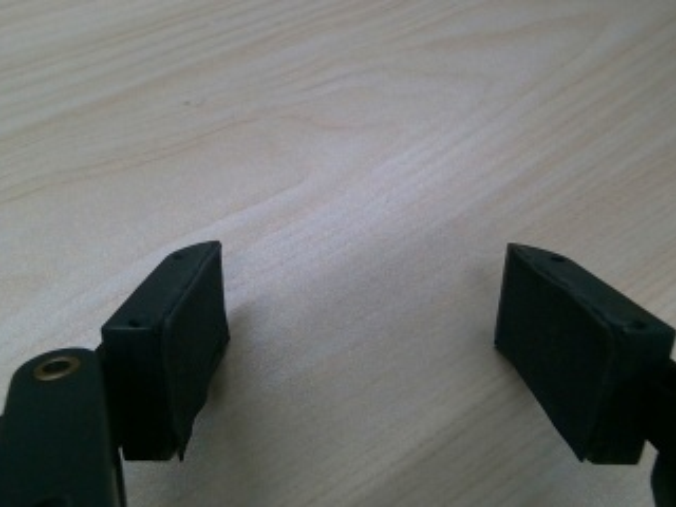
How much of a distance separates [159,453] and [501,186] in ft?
0.349

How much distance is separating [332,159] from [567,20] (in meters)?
0.106

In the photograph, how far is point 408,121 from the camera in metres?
0.140

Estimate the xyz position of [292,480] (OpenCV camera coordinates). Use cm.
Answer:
(-0.9, 4.6, 9.3)

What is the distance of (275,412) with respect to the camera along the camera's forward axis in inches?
3.88

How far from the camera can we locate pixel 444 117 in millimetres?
141

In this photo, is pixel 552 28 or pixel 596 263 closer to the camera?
pixel 596 263

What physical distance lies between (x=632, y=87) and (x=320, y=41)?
10.3 cm

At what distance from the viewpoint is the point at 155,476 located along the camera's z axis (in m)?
0.091

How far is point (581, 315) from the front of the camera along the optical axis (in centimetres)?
6.9

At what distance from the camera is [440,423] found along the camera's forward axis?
99mm

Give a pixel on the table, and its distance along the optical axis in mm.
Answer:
[298, 127], 138 mm

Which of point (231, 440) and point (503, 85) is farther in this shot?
point (503, 85)

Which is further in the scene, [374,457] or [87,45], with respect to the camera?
[87,45]

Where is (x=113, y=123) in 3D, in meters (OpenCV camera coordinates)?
(-0.069, -0.040, 0.137)

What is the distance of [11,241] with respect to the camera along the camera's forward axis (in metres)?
0.116

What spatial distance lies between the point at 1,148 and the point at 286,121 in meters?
0.085

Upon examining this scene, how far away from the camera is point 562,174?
132mm
